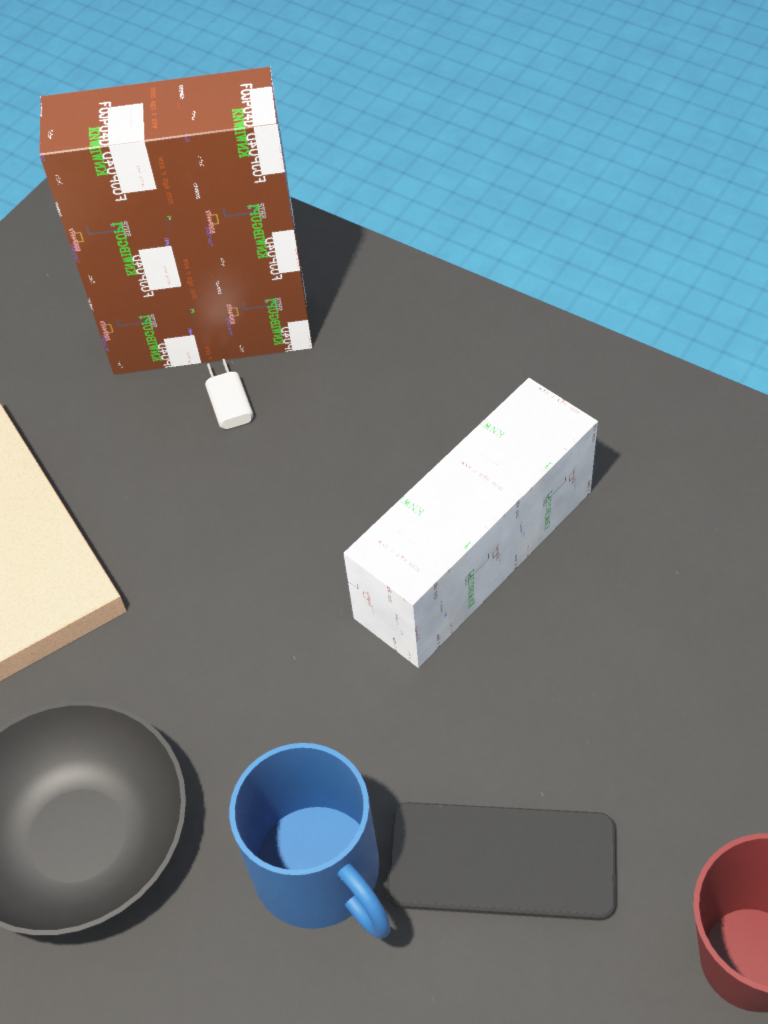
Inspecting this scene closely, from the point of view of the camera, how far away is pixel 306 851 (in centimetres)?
90.7

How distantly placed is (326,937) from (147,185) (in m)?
0.517

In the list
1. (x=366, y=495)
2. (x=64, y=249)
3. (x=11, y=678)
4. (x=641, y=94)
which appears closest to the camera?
(x=11, y=678)

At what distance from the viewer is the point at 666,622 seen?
988 mm

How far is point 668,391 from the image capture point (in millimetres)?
1102

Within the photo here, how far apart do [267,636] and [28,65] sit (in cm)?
168.7

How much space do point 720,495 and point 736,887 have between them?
31.0 centimetres

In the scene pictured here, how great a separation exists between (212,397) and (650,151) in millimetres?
1277

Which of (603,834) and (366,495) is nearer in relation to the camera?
(603,834)

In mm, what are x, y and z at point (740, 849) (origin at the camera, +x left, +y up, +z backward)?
(-204, -193, -814)

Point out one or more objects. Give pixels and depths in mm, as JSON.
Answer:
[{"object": "bowl", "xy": [83, 815], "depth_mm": 930}, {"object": "mug", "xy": [306, 830], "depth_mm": 915}]

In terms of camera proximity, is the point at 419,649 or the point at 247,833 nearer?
the point at 247,833

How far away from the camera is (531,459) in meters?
0.966

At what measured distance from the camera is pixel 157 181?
3.237 ft

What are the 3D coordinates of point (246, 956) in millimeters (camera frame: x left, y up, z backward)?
(84, -273, -876)

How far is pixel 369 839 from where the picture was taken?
2.761 feet

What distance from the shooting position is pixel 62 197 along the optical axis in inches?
38.90

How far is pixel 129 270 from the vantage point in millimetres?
1053
